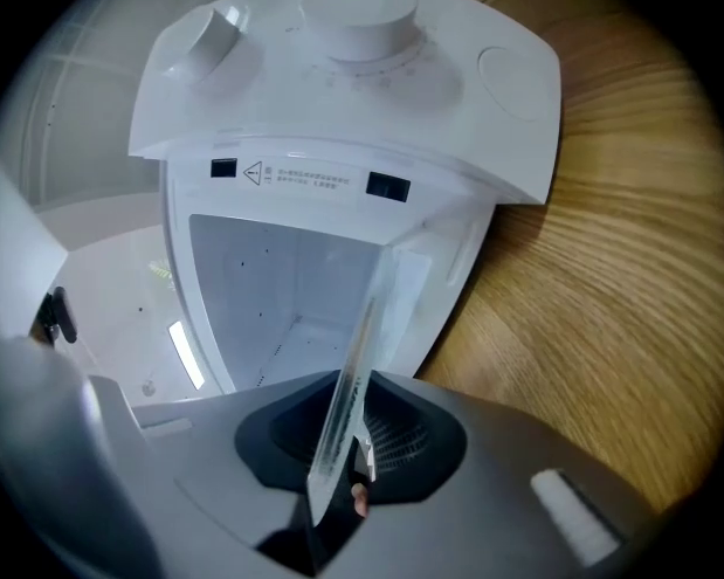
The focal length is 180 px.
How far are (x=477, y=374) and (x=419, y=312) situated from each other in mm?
58

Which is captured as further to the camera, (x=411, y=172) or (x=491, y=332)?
(x=491, y=332)

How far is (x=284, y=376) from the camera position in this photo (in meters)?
0.293

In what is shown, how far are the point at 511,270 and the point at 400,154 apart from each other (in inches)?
3.57

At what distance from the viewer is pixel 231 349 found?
0.584ft

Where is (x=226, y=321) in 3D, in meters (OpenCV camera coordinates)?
(-0.148, 0.035, 0.164)

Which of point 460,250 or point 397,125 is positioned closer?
point 397,125

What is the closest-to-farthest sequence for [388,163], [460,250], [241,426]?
[241,426] < [388,163] < [460,250]

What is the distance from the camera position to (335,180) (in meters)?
0.083

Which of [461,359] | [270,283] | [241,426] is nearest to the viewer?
[241,426]

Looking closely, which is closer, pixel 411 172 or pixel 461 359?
pixel 411 172

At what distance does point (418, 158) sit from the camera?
6.6cm

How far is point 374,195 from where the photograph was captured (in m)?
0.086

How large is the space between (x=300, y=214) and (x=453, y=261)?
0.094 meters

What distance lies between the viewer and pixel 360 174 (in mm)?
81

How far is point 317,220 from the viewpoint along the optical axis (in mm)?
95

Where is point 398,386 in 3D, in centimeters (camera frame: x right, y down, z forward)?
(1.8, 4.9, 8.3)

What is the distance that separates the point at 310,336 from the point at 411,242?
1.218ft

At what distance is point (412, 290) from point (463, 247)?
0.042 metres

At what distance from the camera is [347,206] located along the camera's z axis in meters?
0.090

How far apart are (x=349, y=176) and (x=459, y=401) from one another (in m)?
0.119

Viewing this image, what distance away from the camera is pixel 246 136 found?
60mm

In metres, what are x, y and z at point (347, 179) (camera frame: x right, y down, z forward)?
(-0.007, -0.057, 0.082)
